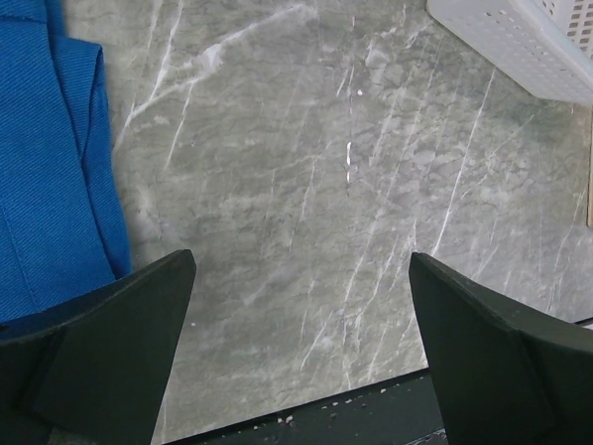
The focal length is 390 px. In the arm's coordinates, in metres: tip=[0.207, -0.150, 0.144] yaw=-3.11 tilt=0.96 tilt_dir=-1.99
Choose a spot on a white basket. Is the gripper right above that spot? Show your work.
White basket: at (556, 31)
Going straight down, the gripper lands at: (204, 229)
Gap right in the picture ≈ 0.216 m
Gap up in the picture ≈ 0.140 m
Picture right, in the arm's axes = (cos(yaw), sin(yaw)) = (cos(-3.11), sin(-3.11)) = (-1.000, -0.032)
Picture up, in the arm's axes = (-sin(yaw), cos(yaw)) = (0.032, -1.000)
Move = gap right · picture right + gap up · picture up = 0.216 · (-1.000, -0.032) + 0.140 · (0.032, -1.000) = (-0.212, -0.147) m
Target = tip + move = (0.207, -0.150) + (-0.212, -0.147) = (-0.005, -0.297) m
Distance to move = √((-0.212)² + (-0.147)²) = 0.258 m
Lined up (within 0.02 m)? 0.258 ≥ 0.02, so no
